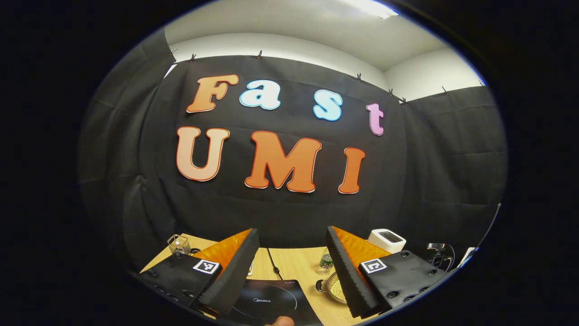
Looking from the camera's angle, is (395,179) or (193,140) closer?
(193,140)

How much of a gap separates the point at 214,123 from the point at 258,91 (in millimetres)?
330

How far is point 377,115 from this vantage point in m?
0.876

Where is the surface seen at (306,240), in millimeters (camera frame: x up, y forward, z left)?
(-495, 719, -99)

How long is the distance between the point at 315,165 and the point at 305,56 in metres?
2.032

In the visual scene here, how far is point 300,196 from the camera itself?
2.315 ft

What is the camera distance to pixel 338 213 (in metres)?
0.743

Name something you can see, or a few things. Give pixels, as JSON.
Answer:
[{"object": "black induction cooktop", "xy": [271, 300]}]

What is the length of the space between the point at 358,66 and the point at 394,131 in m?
1.946

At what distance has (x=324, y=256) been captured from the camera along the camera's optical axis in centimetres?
44.1

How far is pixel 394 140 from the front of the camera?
879 millimetres

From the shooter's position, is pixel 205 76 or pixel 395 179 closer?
pixel 205 76

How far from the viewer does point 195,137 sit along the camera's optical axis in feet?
2.050

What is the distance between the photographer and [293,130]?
28.73 inches

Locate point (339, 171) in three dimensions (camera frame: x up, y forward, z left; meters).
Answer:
(-0.043, 0.751, -0.273)

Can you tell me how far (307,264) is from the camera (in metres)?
0.513

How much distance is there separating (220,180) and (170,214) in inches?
17.35
